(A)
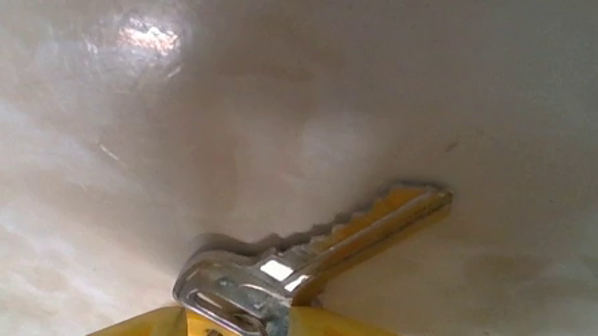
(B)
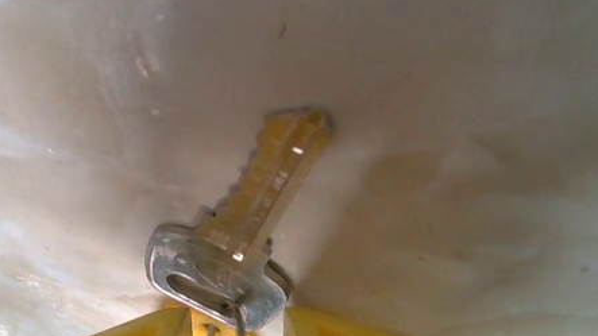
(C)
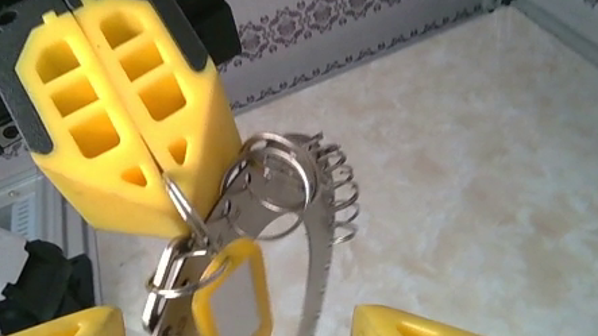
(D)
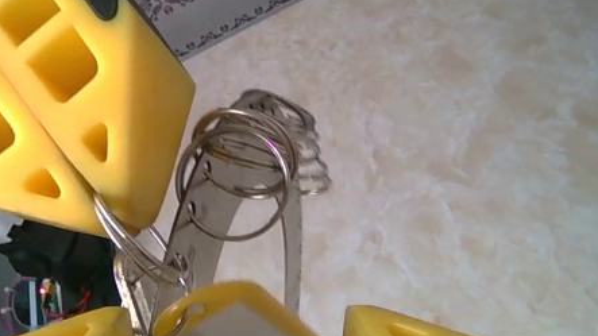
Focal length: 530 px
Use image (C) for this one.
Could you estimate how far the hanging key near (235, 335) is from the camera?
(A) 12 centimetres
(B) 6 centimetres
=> A
